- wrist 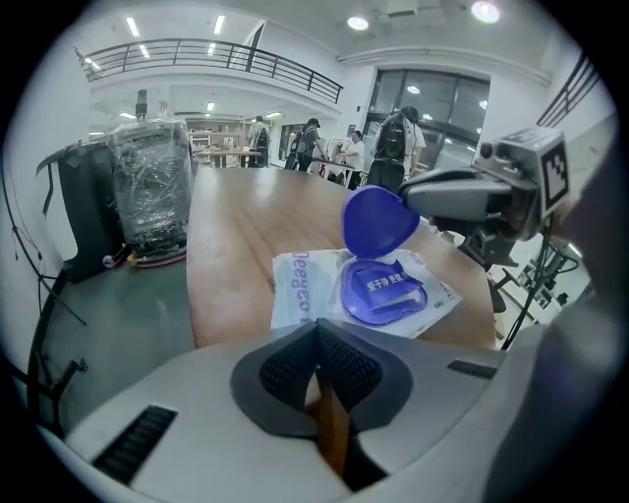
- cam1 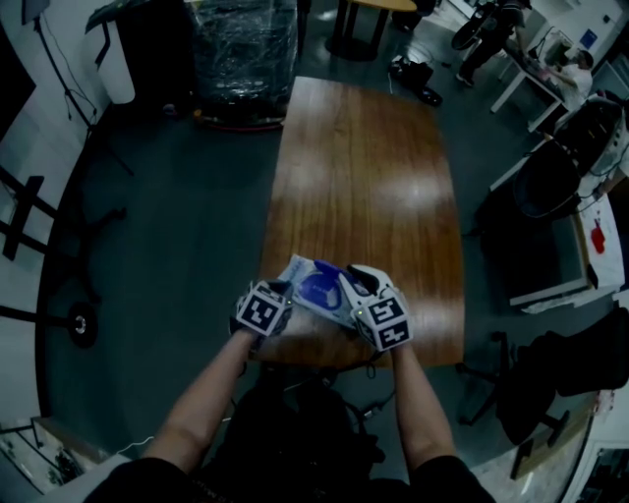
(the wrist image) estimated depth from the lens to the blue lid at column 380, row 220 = 14 cm
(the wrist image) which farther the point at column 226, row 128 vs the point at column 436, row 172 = the point at column 226, row 128
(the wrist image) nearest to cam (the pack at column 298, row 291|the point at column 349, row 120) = the pack at column 298, row 291
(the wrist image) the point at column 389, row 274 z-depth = 15 cm
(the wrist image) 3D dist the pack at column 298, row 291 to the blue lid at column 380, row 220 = 10 cm
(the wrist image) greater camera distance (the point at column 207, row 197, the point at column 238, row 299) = the point at column 207, row 197
